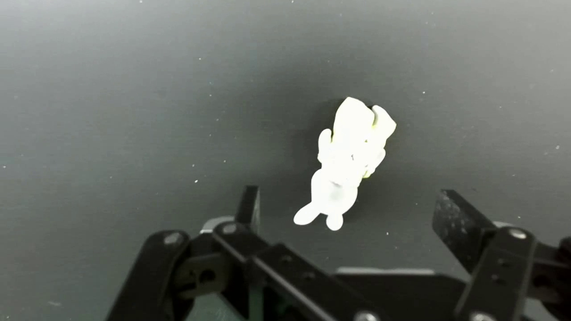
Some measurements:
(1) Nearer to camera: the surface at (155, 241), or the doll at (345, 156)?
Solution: the surface at (155, 241)
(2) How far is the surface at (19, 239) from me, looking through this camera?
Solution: 27.4 centimetres
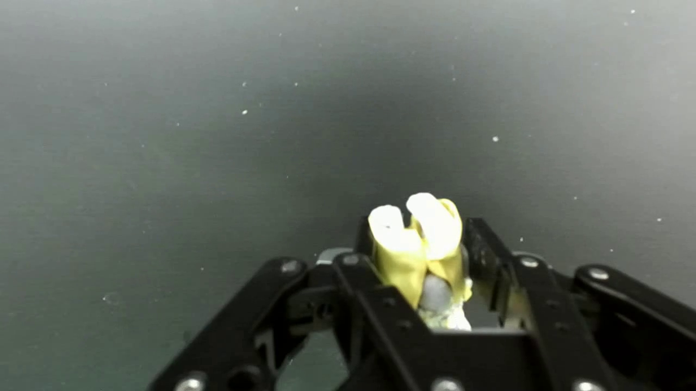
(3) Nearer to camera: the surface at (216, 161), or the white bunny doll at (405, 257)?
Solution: the white bunny doll at (405, 257)
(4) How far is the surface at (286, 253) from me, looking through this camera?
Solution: 22.3 centimetres
